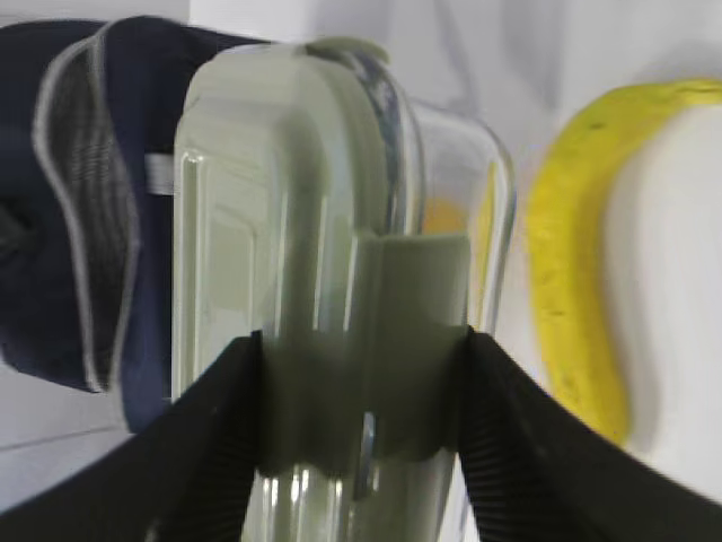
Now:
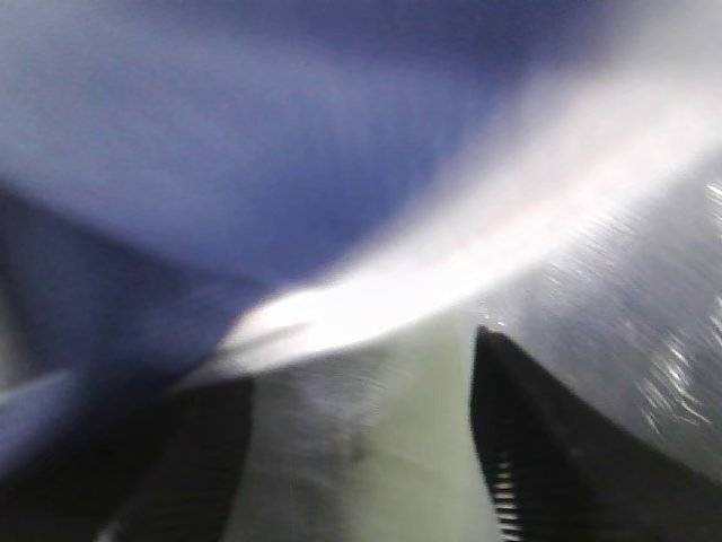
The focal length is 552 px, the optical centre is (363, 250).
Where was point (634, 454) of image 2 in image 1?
on the gripper
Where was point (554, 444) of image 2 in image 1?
on the gripper
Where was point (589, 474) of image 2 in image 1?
on the gripper
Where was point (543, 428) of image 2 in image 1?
on the gripper
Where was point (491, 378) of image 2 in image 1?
on the gripper
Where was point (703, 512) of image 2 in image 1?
on the gripper
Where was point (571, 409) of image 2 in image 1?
on the gripper
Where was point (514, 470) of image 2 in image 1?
on the gripper
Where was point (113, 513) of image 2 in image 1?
on the gripper
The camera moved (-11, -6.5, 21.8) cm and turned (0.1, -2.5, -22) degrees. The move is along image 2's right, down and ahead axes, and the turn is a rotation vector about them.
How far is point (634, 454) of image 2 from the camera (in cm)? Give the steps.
In image 1: it moves with the camera, so can't triangulate
Depth ~ 7.5 cm
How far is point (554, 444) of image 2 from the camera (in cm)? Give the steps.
In image 1: it moves with the camera, so can't triangulate
Depth ~ 7.7 cm
